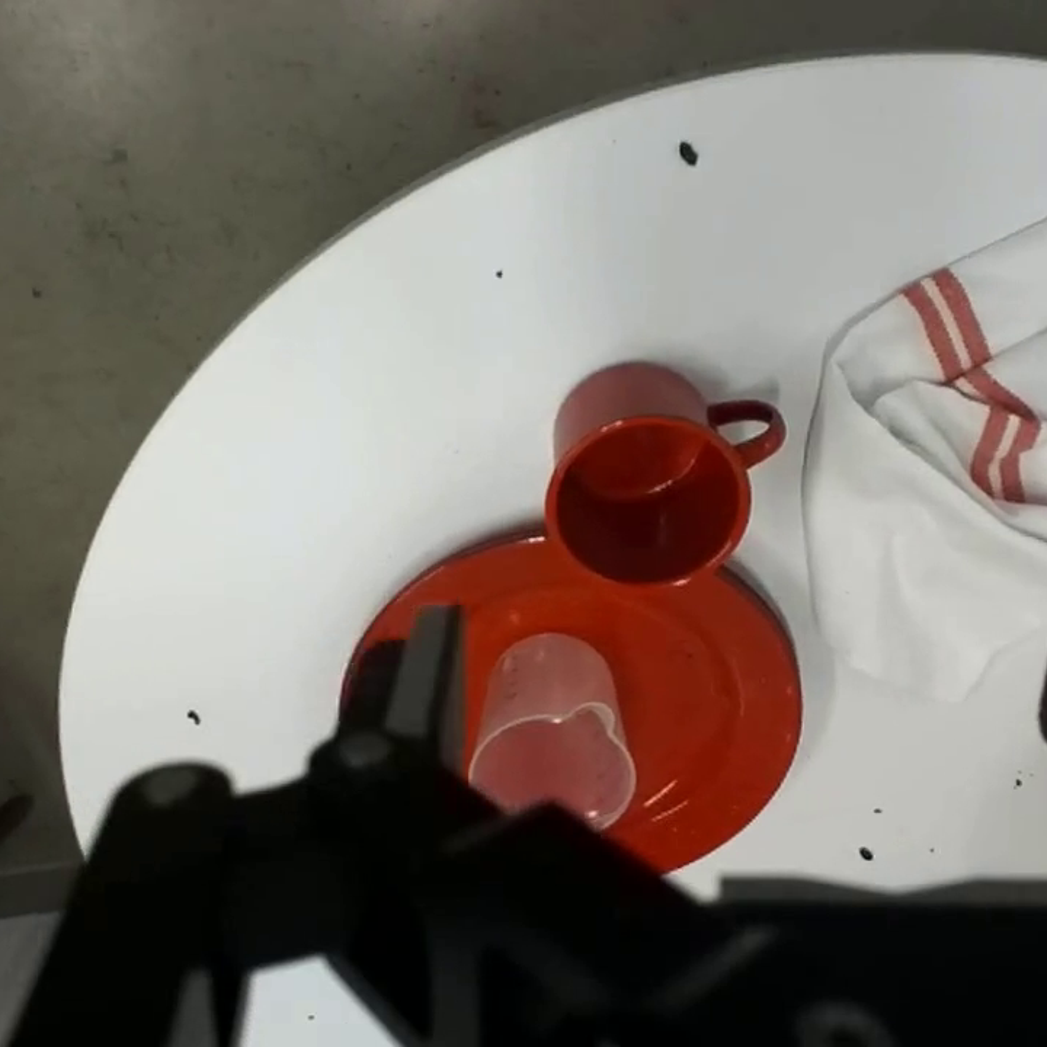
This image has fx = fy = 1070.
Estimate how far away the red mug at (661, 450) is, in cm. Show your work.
Actual span ≈ 10.1 cm
Endpoints: (615, 580), (687, 380)
Span in the image = √((687 − 615)² + (580 − 380)²) = 213 px
Depth = focal length × actual span ÷ span in the image = 1070 × 10.1 ÷ 213 = 50.7 cm
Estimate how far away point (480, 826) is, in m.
0.099
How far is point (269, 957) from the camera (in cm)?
11.3
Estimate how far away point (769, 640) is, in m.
0.581
